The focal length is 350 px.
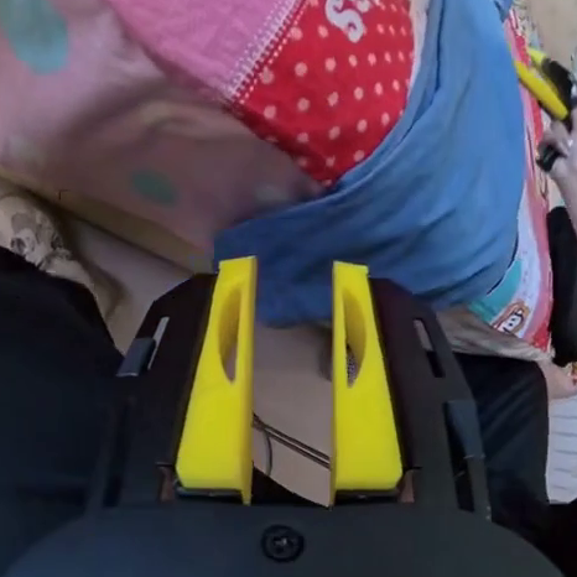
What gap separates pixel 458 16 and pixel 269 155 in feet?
1.120

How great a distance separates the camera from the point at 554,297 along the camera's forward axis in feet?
2.138

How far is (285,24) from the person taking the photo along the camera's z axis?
0.178 m

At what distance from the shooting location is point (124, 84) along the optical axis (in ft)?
0.584

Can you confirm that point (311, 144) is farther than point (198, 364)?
Yes

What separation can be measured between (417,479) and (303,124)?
21.1cm

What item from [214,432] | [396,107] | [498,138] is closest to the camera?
[214,432]

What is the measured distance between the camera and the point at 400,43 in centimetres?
24.1

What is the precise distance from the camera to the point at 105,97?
0.187 meters

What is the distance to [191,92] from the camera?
18.5cm

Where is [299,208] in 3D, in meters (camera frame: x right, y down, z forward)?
(0.009, -0.066, 0.284)

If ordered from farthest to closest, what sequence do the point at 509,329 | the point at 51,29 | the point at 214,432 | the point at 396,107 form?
the point at 509,329 > the point at 396,107 > the point at 51,29 > the point at 214,432

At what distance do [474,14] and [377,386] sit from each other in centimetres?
56.5

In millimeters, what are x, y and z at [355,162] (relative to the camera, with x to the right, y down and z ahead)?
(50, -93, 246)

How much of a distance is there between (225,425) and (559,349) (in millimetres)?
922

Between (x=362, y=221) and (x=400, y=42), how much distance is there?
0.160m

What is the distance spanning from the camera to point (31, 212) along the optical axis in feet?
1.674

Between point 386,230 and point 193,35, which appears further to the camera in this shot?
point 386,230

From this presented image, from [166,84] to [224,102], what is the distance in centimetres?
3.7

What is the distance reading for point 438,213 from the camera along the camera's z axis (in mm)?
294

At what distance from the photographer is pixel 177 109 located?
202 mm

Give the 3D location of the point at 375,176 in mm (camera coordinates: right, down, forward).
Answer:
(67, -85, 252)
